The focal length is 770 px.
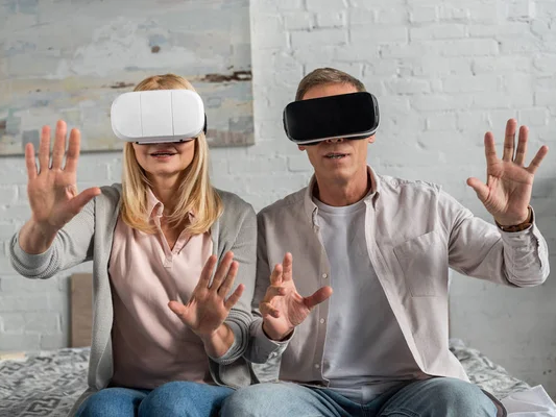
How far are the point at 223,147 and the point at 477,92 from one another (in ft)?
3.82

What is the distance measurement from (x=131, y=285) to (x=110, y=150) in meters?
1.90

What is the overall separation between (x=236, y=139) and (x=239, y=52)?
39 centimetres

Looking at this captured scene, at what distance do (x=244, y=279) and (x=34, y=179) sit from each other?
541 millimetres

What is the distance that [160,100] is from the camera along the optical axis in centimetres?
172

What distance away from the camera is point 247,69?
344 cm

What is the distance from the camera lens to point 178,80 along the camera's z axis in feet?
5.93

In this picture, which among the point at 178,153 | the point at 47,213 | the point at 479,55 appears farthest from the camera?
the point at 479,55

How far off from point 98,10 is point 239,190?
105 centimetres

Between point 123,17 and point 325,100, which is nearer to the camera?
point 325,100

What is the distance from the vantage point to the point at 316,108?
1.75 metres

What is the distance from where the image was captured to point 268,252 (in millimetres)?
1880

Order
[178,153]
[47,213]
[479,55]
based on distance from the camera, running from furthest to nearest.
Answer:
[479,55] > [178,153] > [47,213]

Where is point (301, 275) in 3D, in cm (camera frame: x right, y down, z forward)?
(6, 16, 183)

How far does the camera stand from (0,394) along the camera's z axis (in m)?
2.42

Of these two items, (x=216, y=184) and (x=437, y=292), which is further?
(x=216, y=184)

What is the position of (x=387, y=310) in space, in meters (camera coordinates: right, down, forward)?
(0.25, 0.23, 1.76)

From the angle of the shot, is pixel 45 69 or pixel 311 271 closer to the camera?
pixel 311 271

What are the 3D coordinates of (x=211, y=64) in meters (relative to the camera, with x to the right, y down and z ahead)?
(-0.30, -0.65, 3.45)

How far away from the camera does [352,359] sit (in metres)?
1.75

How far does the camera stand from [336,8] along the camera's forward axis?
3.47m

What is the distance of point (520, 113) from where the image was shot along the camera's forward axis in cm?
343

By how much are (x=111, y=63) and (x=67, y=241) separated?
6.44 feet
